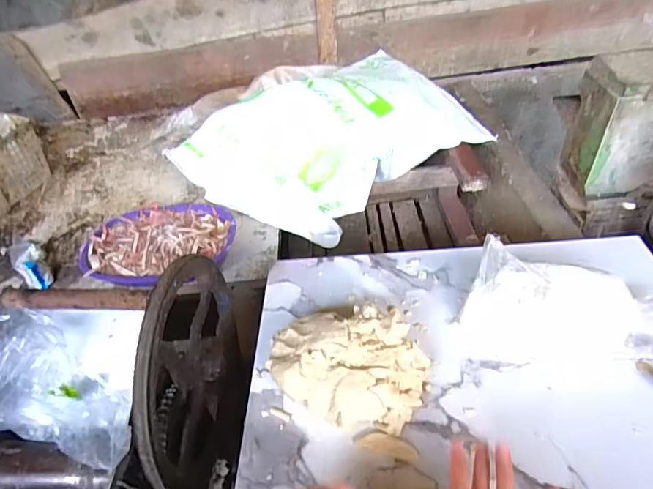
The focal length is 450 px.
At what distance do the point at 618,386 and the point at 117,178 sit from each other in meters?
1.20

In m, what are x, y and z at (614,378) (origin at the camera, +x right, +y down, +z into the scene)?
(0.290, 0.135, 0.451)

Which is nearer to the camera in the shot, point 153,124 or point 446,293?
point 446,293

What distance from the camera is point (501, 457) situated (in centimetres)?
35.9

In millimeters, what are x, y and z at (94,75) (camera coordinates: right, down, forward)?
(-731, -533, 1409)

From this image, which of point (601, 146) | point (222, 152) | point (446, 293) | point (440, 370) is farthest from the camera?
point (222, 152)

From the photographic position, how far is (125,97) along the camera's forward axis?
1.47 m

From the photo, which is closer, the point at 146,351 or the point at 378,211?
the point at 146,351

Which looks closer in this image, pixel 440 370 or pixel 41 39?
pixel 440 370

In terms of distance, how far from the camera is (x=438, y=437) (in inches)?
17.01

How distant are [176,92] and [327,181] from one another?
0.79 meters

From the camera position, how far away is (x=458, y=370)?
48.1cm

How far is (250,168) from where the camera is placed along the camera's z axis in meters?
1.02

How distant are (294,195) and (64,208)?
1.988 ft

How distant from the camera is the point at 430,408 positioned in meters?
0.45

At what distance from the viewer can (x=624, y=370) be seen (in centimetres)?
45.7

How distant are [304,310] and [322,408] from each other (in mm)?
152

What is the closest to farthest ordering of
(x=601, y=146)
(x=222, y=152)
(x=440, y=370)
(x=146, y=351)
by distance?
(x=146, y=351) < (x=440, y=370) < (x=601, y=146) < (x=222, y=152)

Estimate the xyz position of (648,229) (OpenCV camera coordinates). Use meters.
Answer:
(0.608, -0.028, 0.844)

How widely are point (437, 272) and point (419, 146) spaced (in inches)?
21.10

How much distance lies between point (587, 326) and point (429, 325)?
0.16 meters

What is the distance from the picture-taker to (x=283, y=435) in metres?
0.45

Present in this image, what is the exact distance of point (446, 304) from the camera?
546 millimetres
